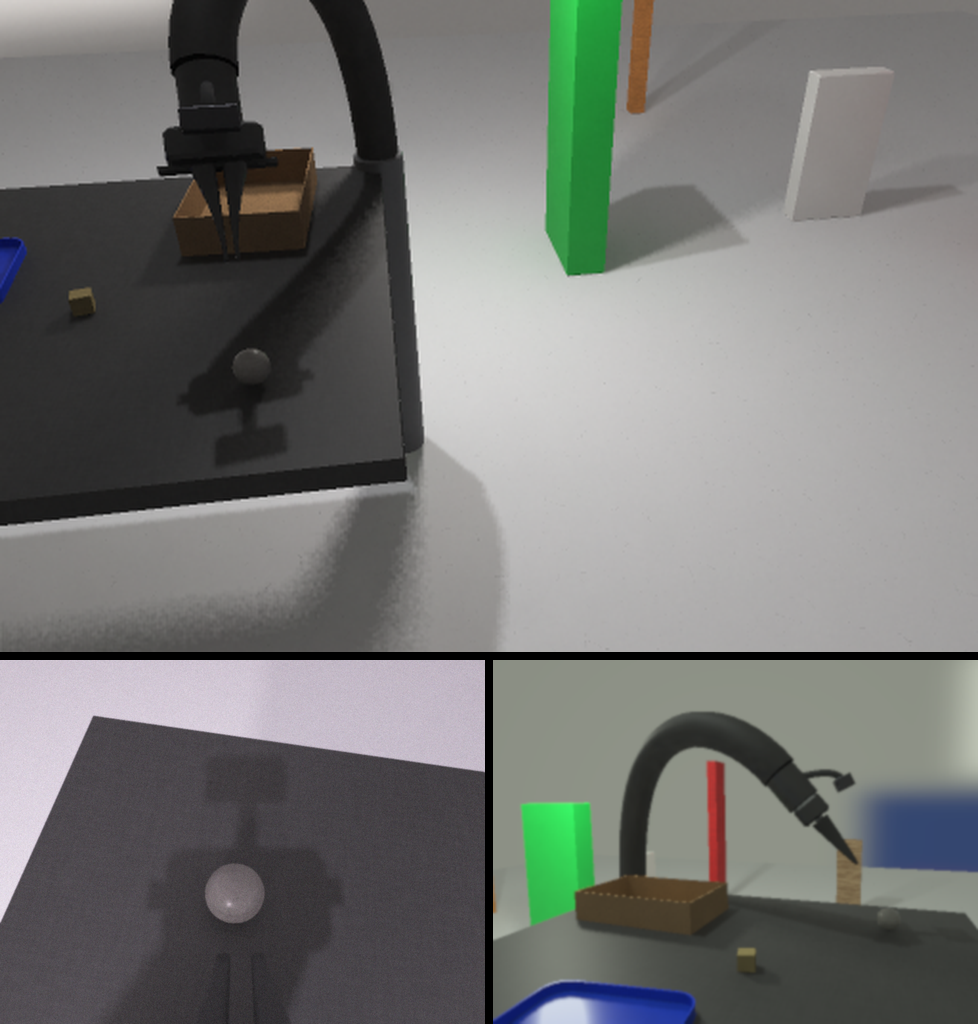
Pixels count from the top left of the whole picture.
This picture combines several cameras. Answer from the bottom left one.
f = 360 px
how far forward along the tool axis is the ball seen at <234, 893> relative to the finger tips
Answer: 9.6cm
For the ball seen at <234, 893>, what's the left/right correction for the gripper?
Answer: left: 0.3cm
